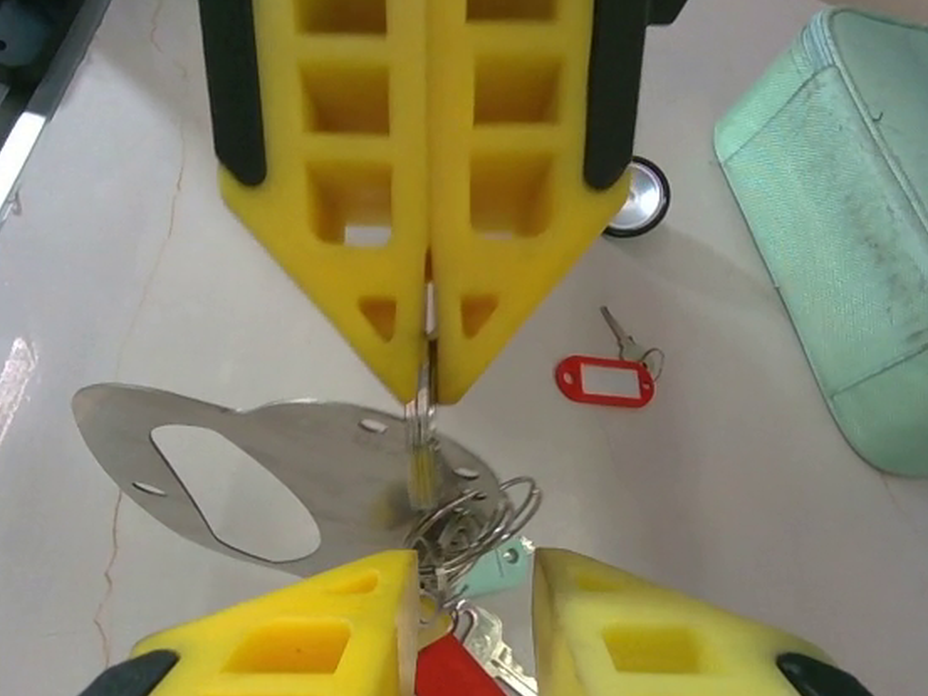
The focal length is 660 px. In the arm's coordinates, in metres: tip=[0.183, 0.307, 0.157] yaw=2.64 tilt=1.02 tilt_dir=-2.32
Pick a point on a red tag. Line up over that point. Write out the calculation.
Red tag: pixel (581, 376)
Spot straight below the gripper: (309, 650)
Offset right in the image ≈ 0.107 m
Offset up in the image ≈ 0.118 m
Image right, in the arm's axes = (cos(yaw), sin(yaw)) = (cos(2.64), sin(2.64)) = (-0.877, 0.481)
Image up, in the arm's axes = (-sin(yaw), cos(yaw)) = (-0.481, -0.877)
Move = offset right × image right + offset up × image up = 0.107 × (-0.877, 0.481) + 0.118 × (-0.481, -0.877) = (-0.151, -0.052) m
New position = tip + move = (0.183, 0.307) + (-0.151, -0.052) = (0.032, 0.255) m
Distance to move = √((-0.151)² + (-0.052)²) = 0.160 m
Lined up already (within 0.02 m)? 0.160 ≥ 0.02, so no
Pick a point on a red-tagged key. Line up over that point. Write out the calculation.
Red-tagged key: pixel (458, 691)
Spot straight below the gripper: (309, 650)
Offset right in the image ≈ 0.051 m
Offset up in the image ≈ -0.011 m
Image right, in the arm's axes = (cos(yaw), sin(yaw)) = (cos(2.64), sin(2.64)) = (-0.877, 0.481)
Image up, in the arm's axes = (-sin(yaw), cos(yaw)) = (-0.481, -0.877)
Move = offset right × image right + offset up × image up = 0.051 × (-0.877, 0.481) + (-0.011) × (-0.481, -0.877) = (-0.039, 0.034) m
New position = tip + move = (0.183, 0.307) + (-0.039, 0.034) = (0.144, 0.341) m
Distance to move = √((-0.039)² + 0.034²) = 0.052 m
Lined up already (within 0.02 m)? 0.052 ≥ 0.02, so no
